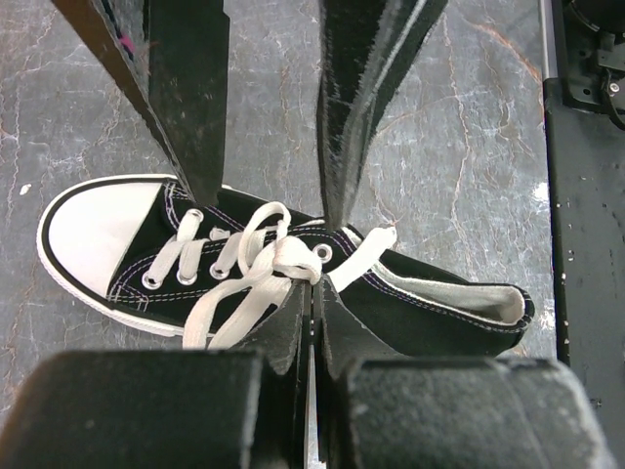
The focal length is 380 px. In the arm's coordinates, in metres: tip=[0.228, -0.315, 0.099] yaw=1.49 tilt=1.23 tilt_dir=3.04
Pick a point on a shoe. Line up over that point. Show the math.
Shoe: pixel (170, 266)
Going straight down, the gripper lands at: (313, 283)
Offset right in the image ≈ -0.066 m
Offset up in the image ≈ 0.016 m
Image right, in the arm's axes = (cos(yaw), sin(yaw)) = (cos(1.49), sin(1.49)) = (0.081, 0.997)
Image up, in the arm's axes = (-sin(yaw), cos(yaw)) = (-0.997, 0.081)
Move = offset right * image right + offset up * image up = -0.066 * (0.081, 0.997) + 0.016 * (-0.997, 0.081) = (-0.021, -0.065) m
New position = tip + move = (0.228, -0.315) + (-0.021, -0.065) = (0.207, -0.380) m
Length of the move = sqrt((-0.021)^2 + (-0.065)^2) = 0.068 m
Lined up before moving (within 0.02 m)? 0.068 >= 0.02, so no
